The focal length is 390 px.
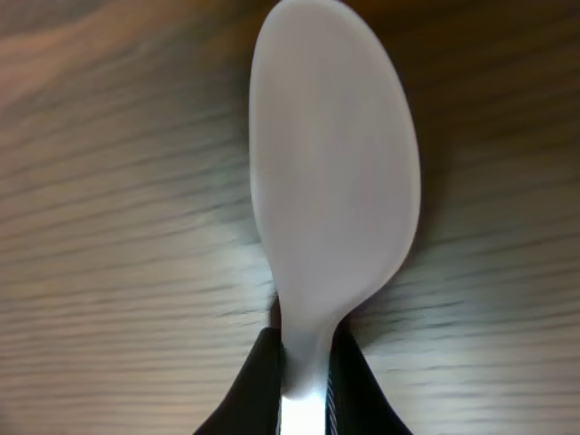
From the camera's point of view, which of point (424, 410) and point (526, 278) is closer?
point (526, 278)

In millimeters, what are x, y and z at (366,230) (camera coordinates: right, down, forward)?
(15, 2, 75)

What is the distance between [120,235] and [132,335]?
35mm

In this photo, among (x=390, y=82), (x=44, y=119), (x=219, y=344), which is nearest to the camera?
(x=390, y=82)

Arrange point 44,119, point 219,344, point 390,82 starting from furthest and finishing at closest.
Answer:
point 219,344, point 44,119, point 390,82

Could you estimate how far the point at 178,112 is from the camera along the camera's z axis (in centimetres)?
7.6

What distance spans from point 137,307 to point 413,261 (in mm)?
73

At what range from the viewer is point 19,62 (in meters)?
0.078

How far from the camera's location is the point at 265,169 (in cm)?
7.5

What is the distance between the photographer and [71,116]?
0.081 metres

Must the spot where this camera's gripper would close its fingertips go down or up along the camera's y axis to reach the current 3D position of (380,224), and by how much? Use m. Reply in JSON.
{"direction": "up", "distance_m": 0.033}

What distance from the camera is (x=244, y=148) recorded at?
0.250 ft

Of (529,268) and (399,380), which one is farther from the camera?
(399,380)

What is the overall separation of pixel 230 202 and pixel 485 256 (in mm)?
53

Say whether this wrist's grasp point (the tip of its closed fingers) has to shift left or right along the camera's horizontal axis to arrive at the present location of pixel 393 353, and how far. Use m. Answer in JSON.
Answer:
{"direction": "right", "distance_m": 0.021}

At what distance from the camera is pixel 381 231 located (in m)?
0.075

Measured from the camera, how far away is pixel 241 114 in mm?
73

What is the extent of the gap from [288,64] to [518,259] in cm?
5.7

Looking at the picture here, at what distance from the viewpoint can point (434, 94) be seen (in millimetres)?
64

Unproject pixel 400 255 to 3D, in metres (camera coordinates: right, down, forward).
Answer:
(0.022, 0.008, 0.078)

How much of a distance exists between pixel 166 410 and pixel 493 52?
134 mm

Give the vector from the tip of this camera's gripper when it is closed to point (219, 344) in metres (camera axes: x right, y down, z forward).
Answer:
(-0.023, 0.000, 0.012)

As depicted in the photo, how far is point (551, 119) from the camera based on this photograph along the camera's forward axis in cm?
6.1

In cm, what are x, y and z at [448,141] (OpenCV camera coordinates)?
(2.8, -1.3, 6.7)

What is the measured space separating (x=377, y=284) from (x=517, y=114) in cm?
4.1

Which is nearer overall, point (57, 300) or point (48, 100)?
point (48, 100)

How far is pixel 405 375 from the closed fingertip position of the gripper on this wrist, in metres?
0.026
